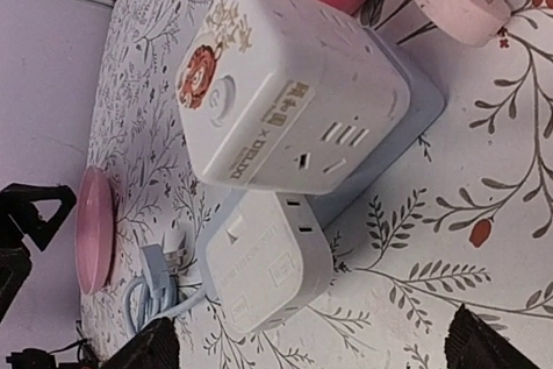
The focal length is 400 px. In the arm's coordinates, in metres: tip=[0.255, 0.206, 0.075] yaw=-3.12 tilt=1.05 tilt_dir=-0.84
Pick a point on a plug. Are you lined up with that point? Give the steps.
Plug: at (266, 261)
Spot straight below the gripper: (445, 302)
Gap right in the image ≈ -0.055 m
Gap up in the image ≈ 0.018 m
Image right, in the arm's axes = (cos(yaw), sin(yaw)) = (cos(-3.12), sin(-3.12)) = (-1.000, -0.022)
Image up, in the arm's axes = (-sin(yaw), cos(yaw)) = (0.022, -1.000)
Move = gap right * image right + gap up * image up = -0.055 * (-1.000, -0.022) + 0.018 * (0.022, -1.000) = (0.055, -0.017) m
Goal = tip + move = (0.255, 0.206) + (0.055, -0.017) = (0.310, 0.189) m
Length of the move = sqrt(0.055^2 + (-0.017)^2) = 0.058 m
Lined up (within 0.02 m)? 0.058 >= 0.02, so no
